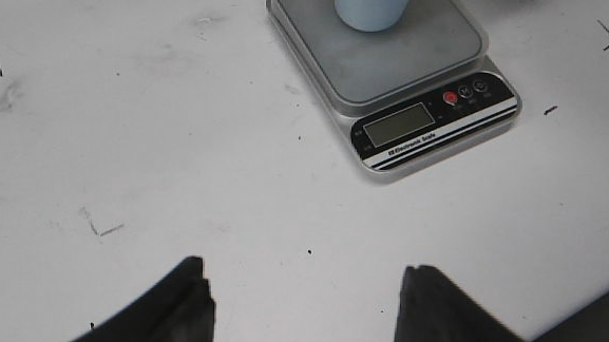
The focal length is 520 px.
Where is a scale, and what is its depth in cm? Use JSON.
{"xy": [414, 94], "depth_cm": 41.1}
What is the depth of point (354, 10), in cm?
39.9
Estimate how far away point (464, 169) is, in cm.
40.9
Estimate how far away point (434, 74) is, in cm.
40.7
